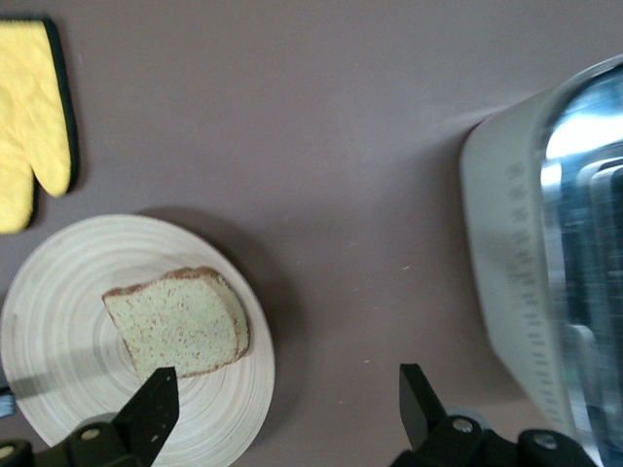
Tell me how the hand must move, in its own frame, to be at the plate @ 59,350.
Left by 269 millimeters / down by 98 millimeters / forward by 244 millimeters.
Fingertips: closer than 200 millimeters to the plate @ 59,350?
No.
